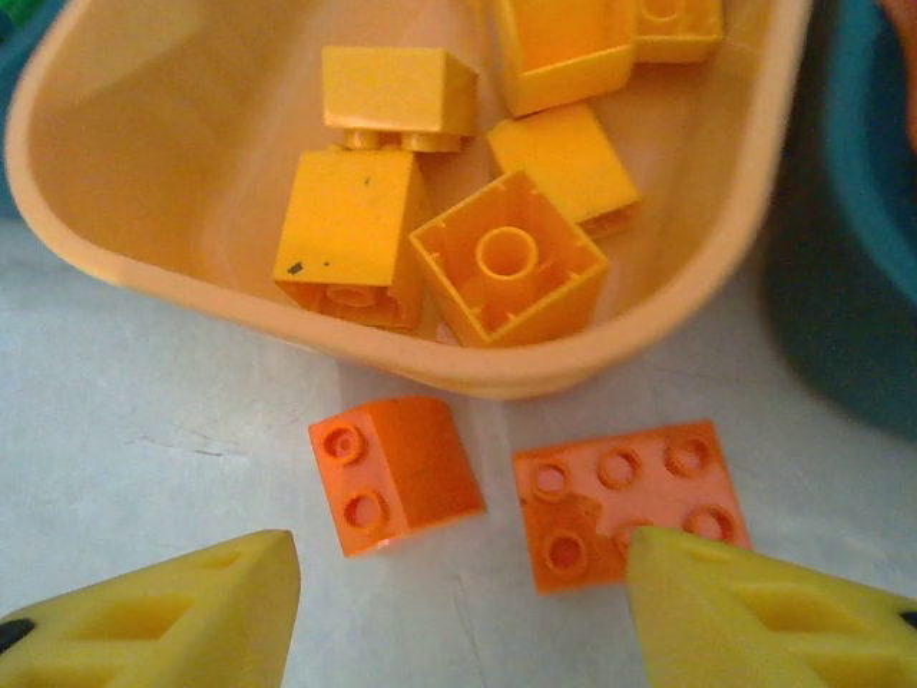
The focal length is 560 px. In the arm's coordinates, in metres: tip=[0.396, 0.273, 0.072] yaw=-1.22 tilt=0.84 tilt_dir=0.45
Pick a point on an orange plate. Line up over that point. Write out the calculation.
Orange plate: pixel (631, 499)
Spot straight below the gripper: (484, 562)
Error right in the picture ≈ 0.035 m
Error up in the picture ≈ 0.013 m
Picture right, in the arm's axes = (cos(yaw), sin(yaw)) = (cos(-1.22), sin(-1.22)) = (0.344, -0.939)
Picture up, in the arm's axes = (-sin(yaw), cos(yaw)) = (0.939, 0.344)
Move = error right * picture right + error up * picture up = 0.035 * (0.344, -0.939) + 0.013 * (0.939, 0.344) = (0.024, -0.028) m
Goal = tip + move = (0.396, 0.273) + (0.024, -0.028) = (0.420, 0.245) m
Distance to move = sqrt(0.024^2 + (-0.028)^2) = 0.037 m
Already lined up (within 0.02 m)? 0.037 >= 0.02, so no
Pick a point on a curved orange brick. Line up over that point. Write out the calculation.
Curved orange brick: pixel (394, 470)
Spot straight below the gripper: (484, 562)
Error right in the picture ≈ -0.017 m
Error up in the picture ≈ 0.019 m
Picture right, in the arm's axes = (cos(yaw), sin(yaw)) = (cos(-1.22), sin(-1.22)) = (0.344, -0.939)
Picture up, in the arm's axes = (-sin(yaw), cos(yaw)) = (0.939, 0.344)
Move = error right * picture right + error up * picture up = -0.017 * (0.344, -0.939) + 0.019 * (0.939, 0.344) = (0.012, 0.022) m
Goal = tip + move = (0.396, 0.273) + (0.012, 0.022) = (0.408, 0.295) m
Distance to move = sqrt(0.012^2 + 0.022^2) = 0.025 m
Already lined up (within 0.02 m)? 0.025 >= 0.02, so no
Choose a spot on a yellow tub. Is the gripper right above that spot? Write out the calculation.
Yellow tub: pixel (599, 361)
Spot straight below the gripper: (484, 562)
Error right in the picture ≈ 0.025 m
Error up in the picture ≈ 0.029 m
Picture right, in the arm's axes = (cos(yaw), sin(yaw)) = (cos(-1.22), sin(-1.22)) = (0.344, -0.939)
Picture up, in the arm's axes = (-sin(yaw), cos(yaw)) = (0.939, 0.344)
Move = error right * picture right + error up * picture up = 0.025 * (0.344, -0.939) + 0.029 * (0.939, 0.344) = (0.036, -0.013) m
Goal = tip + move = (0.396, 0.273) + (0.036, -0.013) = (0.432, 0.260) m
Distance to move = sqrt(0.036^2 + (-0.013)^2) = 0.038 m
Lined up (within 0.02 m)? 0.038 >= 0.02, so no
